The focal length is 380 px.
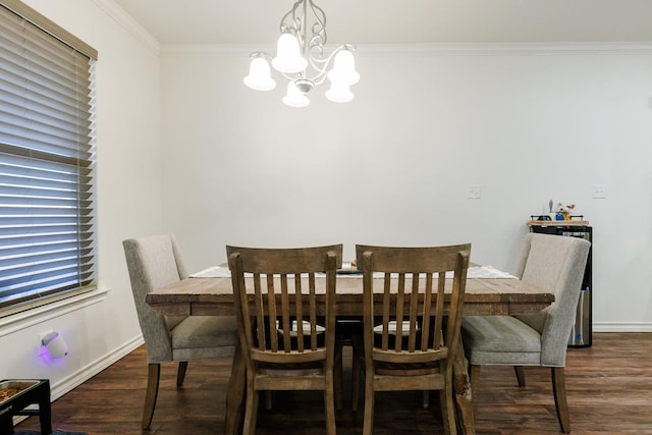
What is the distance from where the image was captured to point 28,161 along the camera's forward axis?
2008mm

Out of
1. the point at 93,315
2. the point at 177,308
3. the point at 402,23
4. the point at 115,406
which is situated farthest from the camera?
the point at 402,23

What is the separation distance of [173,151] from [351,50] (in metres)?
2.07

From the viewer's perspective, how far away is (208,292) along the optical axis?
1571mm

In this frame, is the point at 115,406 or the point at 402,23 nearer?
the point at 115,406

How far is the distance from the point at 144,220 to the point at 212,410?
1735 mm

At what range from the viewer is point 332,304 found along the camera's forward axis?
4.70 ft

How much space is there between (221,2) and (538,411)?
3.19 m

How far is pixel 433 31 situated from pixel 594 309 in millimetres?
2761

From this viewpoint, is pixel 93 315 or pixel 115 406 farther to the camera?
pixel 93 315

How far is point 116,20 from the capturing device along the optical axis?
9.05 ft

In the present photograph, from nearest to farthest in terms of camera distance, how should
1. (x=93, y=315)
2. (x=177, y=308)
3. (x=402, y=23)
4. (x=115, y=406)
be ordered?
(x=177, y=308), (x=115, y=406), (x=93, y=315), (x=402, y=23)

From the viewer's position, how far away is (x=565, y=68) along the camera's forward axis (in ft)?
11.0

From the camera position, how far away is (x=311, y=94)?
3.40 metres

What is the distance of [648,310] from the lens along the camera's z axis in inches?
131

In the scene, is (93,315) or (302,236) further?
(302,236)

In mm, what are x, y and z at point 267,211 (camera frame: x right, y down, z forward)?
(-523, -55, 3414)

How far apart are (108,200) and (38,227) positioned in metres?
0.61

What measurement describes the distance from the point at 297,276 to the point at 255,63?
3.84 feet

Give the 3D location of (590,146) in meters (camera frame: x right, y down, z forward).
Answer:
(2.32, -0.63, 3.36)

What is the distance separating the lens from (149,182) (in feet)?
10.6

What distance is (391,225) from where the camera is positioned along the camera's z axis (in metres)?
3.41

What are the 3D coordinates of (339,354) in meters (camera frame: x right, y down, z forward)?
(0.07, 0.65, 1.82)
